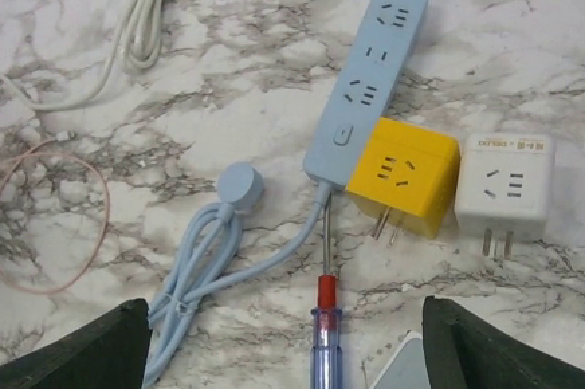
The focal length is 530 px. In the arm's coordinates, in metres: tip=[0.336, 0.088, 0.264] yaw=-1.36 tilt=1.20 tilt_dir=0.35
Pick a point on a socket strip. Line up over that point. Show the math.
Socket strip: at (387, 36)
Spot straight below the gripper: (409, 365)
Gap right in the image ≈ -0.001 m
Gap up in the image ≈ 0.257 m
Image right, in the arm's axes = (cos(yaw), sin(yaw)) = (cos(-1.36), sin(-1.36)) = (0.209, -0.978)
Image up, in the arm's axes = (-sin(yaw), cos(yaw)) = (0.978, 0.209)
Move = gap right × image right + gap up × image up = -0.001 × (0.209, -0.978) + 0.257 × (0.978, 0.209) = (0.251, 0.055) m
Goal = tip + move = (0.336, 0.088) + (0.251, 0.055) = (0.587, 0.143) m
Distance to move = √(0.251² + 0.055²) = 0.257 m
Lined up before the move (within 0.02 m)? 0.257 ≥ 0.02, so no
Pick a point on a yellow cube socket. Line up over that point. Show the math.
Yellow cube socket: at (407, 171)
Spot straight below the gripper: (409, 365)
Gap right in the image ≈ 0.010 m
Gap up in the image ≈ 0.125 m
Image right, in the arm's axes = (cos(yaw), sin(yaw)) = (cos(-1.36), sin(-1.36)) = (0.209, -0.978)
Image up, in the arm's axes = (-sin(yaw), cos(yaw)) = (0.978, 0.209)
Move = gap right × image right + gap up × image up = 0.010 × (0.209, -0.978) + 0.125 × (0.978, 0.209) = (0.124, 0.016) m
Goal = tip + move = (0.336, 0.088) + (0.124, 0.016) = (0.460, 0.104) m
Distance to move = √(0.124² + 0.016²) = 0.125 m
Lined up before the move (within 0.02 m)? 0.125 ≥ 0.02, so no
